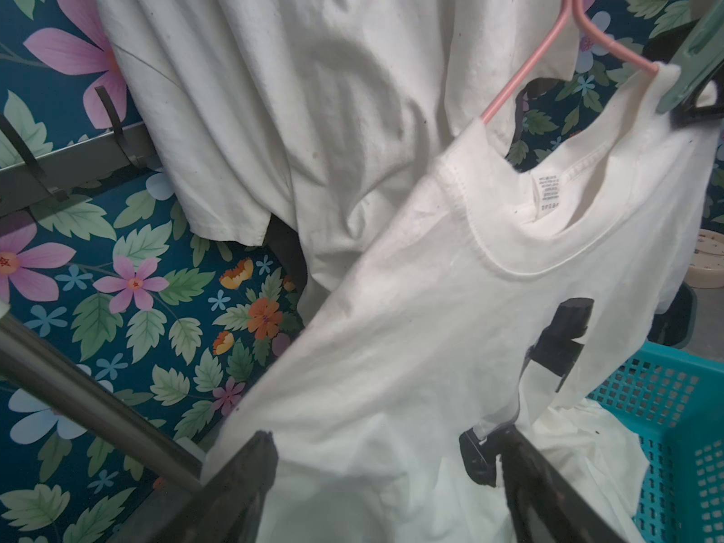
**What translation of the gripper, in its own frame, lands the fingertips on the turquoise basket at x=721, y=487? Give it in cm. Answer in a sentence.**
In the end effector's own frame, reaching the turquoise basket at x=721, y=487 takes a move of 32.6 cm to the right, 22.2 cm down and 11.4 cm forward.

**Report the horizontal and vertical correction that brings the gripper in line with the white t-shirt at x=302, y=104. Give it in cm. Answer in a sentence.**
Along its own axes, the gripper should go toward the white t-shirt at x=302, y=104 by 8.7 cm to the left and 9.2 cm up.

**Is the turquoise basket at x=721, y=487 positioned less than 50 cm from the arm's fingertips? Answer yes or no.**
Yes.

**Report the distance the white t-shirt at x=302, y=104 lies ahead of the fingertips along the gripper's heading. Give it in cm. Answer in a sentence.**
Moving straight along its axis, the tool tip reaches the level of the white t-shirt at x=302, y=104 after 27.0 cm.

